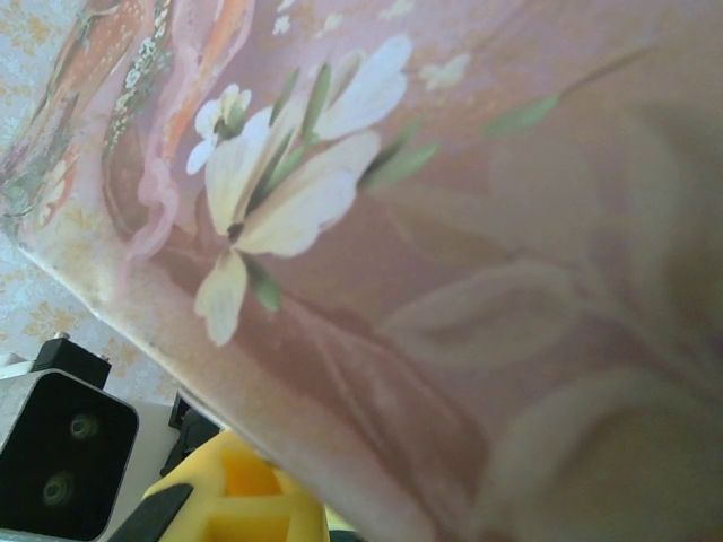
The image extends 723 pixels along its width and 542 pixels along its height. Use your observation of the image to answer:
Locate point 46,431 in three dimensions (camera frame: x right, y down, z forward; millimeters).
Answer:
(-93, 48, 127)

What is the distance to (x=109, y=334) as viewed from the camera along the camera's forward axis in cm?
61.6

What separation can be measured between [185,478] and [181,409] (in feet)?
0.435

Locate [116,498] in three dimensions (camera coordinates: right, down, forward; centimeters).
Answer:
(-8.7, 8.0, 15.2)

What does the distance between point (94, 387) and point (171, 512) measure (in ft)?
0.352

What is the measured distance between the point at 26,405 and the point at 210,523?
0.103m

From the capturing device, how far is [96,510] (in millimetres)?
136

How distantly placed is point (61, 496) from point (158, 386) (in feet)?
1.953

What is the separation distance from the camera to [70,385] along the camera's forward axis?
13.6cm

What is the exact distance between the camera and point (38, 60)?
1.752 ft

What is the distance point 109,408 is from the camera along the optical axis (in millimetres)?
147

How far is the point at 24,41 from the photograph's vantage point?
52.3cm

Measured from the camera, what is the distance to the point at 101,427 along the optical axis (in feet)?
0.468

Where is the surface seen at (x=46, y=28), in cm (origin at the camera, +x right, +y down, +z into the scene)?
(-39.1, -29.2, 53.6)

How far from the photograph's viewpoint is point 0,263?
1.738 feet

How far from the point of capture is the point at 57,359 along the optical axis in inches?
5.57
